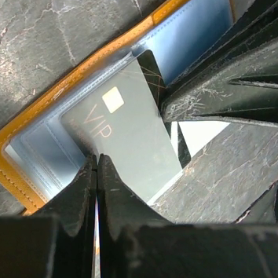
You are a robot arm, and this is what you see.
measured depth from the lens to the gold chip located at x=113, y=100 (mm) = 146
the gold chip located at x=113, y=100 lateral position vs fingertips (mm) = 8 to the right
